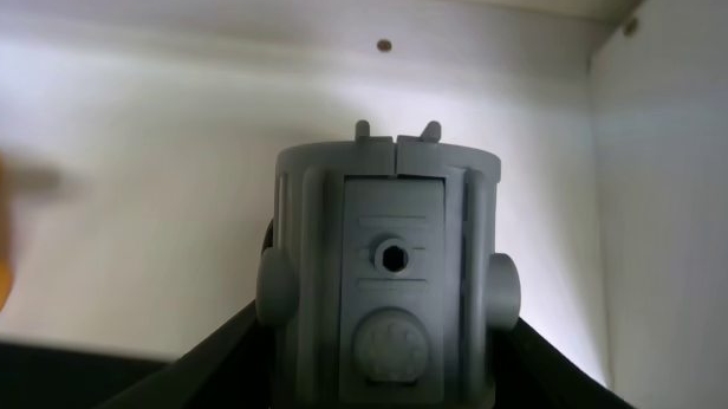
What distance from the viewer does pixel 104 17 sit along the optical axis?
188 mm

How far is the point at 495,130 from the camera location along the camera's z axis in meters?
0.18

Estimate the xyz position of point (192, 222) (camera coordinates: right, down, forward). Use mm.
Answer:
(-72, 8, 159)

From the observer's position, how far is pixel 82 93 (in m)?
0.17

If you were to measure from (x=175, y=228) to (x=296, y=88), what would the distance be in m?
0.08

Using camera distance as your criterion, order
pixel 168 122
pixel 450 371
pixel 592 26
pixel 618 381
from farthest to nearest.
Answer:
1. pixel 592 26
2. pixel 168 122
3. pixel 618 381
4. pixel 450 371

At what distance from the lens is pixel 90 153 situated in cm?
16.6

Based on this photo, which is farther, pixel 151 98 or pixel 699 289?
pixel 151 98

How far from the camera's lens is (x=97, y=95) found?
0.573 ft

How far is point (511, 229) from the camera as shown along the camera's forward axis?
0.546 feet

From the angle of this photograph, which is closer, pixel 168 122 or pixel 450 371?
pixel 450 371

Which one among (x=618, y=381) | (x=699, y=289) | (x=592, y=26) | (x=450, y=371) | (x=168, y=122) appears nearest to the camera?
(x=450, y=371)

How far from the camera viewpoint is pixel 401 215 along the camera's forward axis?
71 millimetres

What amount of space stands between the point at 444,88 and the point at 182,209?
0.436 feet

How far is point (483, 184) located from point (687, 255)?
0.11 m

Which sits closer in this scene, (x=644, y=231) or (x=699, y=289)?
(x=699, y=289)

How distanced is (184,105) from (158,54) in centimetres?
3.2

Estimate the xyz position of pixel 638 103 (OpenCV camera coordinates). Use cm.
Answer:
(12.0, -4.4, 16.7)

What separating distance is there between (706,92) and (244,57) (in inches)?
7.43

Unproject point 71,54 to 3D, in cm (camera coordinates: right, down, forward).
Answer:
(-14.0, -7.1, 18.0)

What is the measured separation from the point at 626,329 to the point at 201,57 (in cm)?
22.4

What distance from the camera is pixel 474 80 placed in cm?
19.0

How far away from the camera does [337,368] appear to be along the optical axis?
69 mm
